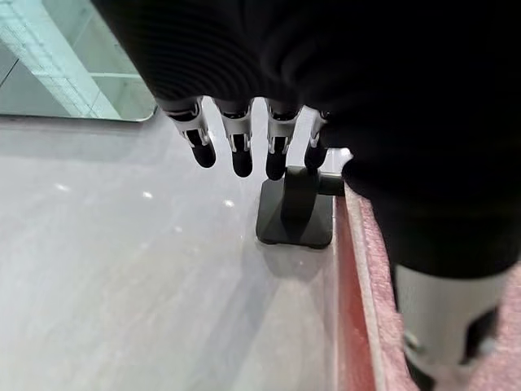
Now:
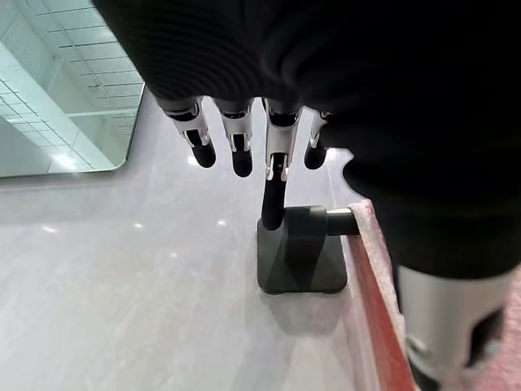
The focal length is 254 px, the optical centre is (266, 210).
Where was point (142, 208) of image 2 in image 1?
[162, 158]
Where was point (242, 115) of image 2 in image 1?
on the gripper
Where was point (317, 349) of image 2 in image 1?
[298, 291]
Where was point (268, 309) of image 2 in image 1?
[261, 254]
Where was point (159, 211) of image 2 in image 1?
[176, 163]
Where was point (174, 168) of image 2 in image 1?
hidden
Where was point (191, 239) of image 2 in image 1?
[202, 191]
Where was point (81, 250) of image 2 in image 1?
[108, 187]
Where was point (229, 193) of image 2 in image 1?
hidden
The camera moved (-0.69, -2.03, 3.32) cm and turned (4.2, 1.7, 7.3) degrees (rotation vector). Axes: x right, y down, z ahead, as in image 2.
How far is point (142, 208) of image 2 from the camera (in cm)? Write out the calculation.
In image 1: (162, 158)
Lens distortion: small
Without the rotation = (162, 158) rotated by (-4.2, -1.7, -7.3) degrees = (150, 191)
Shift in y = 191 − 208 = -17 px
Pixels from centre = 191 − 210 = -19 px
Depth = (focal length × move down − pixels from centre × move ahead) ÷ shift = (254 × (-2.03) − (-19) × 3.32) ÷ (-17) = (-515.62 − (-63.08)) ÷ (-17) = -452.54 ÷ (-17) = 26.6 cm
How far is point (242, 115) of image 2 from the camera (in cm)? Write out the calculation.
In image 1: it moves with the camera, so can't triangulate
Depth ≈ 13.7 cm
